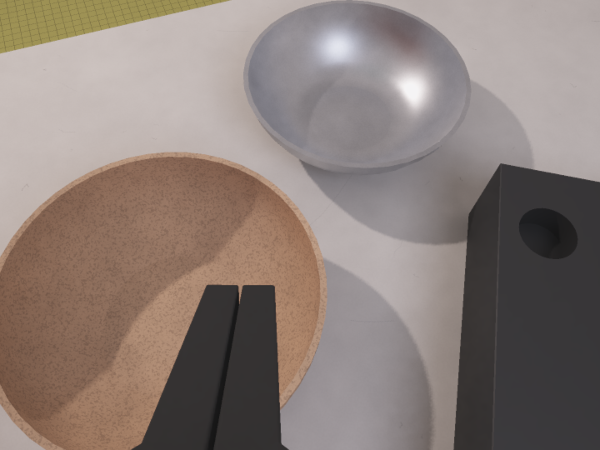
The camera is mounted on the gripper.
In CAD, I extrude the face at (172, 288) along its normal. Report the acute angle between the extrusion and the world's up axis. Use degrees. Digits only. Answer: 0
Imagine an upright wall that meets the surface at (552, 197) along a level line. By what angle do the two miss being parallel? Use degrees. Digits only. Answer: 90
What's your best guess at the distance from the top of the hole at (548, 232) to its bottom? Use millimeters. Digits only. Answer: 16
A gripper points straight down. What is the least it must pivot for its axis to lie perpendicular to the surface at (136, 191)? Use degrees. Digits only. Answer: 68
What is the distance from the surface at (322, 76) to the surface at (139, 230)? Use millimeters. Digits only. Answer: 172
